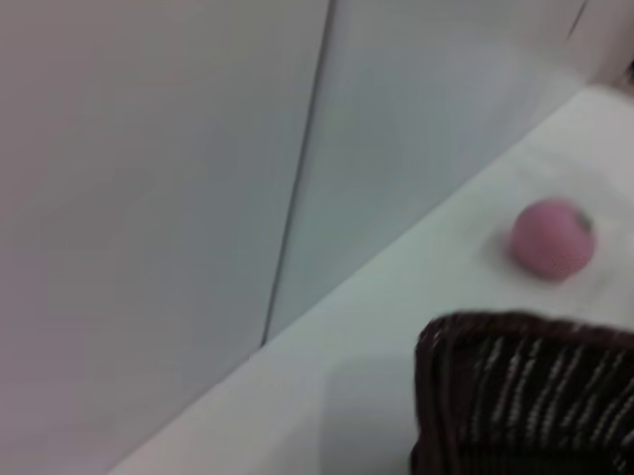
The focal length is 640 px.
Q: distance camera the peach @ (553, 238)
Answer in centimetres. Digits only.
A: 49.0
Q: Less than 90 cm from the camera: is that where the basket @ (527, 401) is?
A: yep
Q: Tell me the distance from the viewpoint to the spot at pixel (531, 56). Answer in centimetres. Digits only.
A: 53.2
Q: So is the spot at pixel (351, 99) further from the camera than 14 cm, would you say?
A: yep
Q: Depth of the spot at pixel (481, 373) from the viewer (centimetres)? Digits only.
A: 36.7
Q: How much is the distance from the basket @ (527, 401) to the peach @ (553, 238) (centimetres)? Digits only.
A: 15.2
